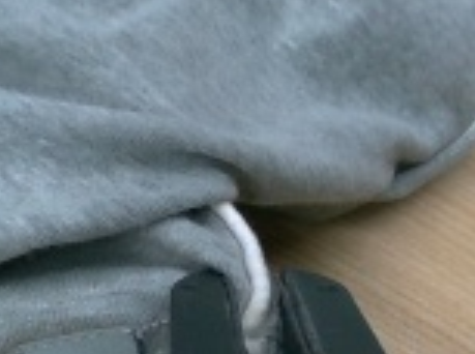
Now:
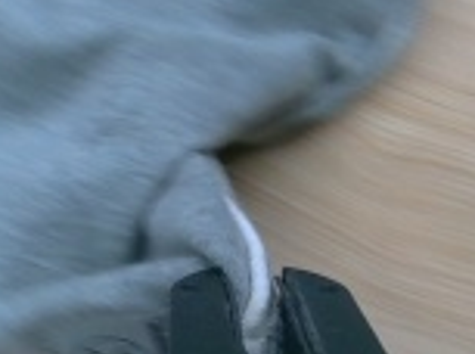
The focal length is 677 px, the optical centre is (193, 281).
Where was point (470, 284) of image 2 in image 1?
out of view
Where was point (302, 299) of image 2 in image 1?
on the gripper
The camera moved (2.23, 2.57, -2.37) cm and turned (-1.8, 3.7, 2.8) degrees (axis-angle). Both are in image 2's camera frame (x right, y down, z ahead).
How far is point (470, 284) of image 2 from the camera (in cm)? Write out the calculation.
In image 1: out of view, so can't triangulate
Estimated depth ≈ 17.3 cm
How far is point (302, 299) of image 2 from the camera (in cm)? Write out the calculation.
In image 1: it moves with the camera, so can't triangulate
Estimated depth ≈ 9.7 cm
